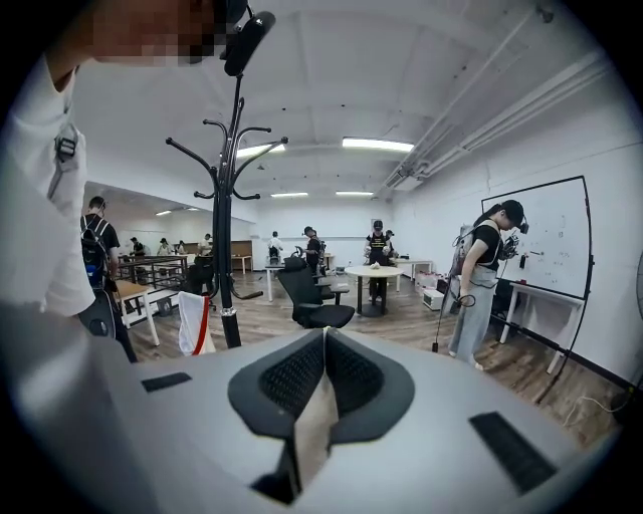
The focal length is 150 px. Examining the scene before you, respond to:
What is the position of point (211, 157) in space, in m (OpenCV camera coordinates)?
(-2.806, -2.431, 2.802)

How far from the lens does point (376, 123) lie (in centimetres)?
234.1

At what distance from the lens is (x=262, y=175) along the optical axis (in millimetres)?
4209

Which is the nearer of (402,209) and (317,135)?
(317,135)

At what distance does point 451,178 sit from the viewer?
8.252 ft

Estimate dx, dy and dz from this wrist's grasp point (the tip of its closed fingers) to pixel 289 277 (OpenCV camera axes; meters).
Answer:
(-0.421, 0.189, 1.628)

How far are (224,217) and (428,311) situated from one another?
3.01m

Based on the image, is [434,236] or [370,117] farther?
[434,236]

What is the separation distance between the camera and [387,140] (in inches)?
78.38

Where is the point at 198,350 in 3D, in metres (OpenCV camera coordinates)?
(-0.366, 0.269, 0.318)

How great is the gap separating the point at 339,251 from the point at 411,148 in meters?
4.07

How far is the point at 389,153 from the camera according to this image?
2944 millimetres

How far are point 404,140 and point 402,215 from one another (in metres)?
2.71

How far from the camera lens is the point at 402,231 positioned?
16.217ft

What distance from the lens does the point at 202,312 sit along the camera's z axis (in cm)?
36.5

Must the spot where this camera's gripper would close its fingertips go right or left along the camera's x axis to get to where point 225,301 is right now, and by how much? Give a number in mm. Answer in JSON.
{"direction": "left", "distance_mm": 312}

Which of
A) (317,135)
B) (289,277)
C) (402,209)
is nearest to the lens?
(289,277)

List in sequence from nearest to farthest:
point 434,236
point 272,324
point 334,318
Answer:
1. point 334,318
2. point 272,324
3. point 434,236

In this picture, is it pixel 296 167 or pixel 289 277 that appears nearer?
pixel 289 277

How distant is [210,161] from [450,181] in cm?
567.7

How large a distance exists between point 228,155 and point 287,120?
3006mm

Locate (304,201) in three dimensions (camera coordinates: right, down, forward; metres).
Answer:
(-0.816, -2.077, 5.488)

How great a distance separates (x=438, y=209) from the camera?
3074 millimetres

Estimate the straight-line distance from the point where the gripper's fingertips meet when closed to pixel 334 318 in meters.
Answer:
1.42

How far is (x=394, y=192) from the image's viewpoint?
5.36 meters

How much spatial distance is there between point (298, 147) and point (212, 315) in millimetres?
3883

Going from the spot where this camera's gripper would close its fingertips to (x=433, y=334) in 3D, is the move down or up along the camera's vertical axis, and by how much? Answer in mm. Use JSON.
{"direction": "down", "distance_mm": 967}
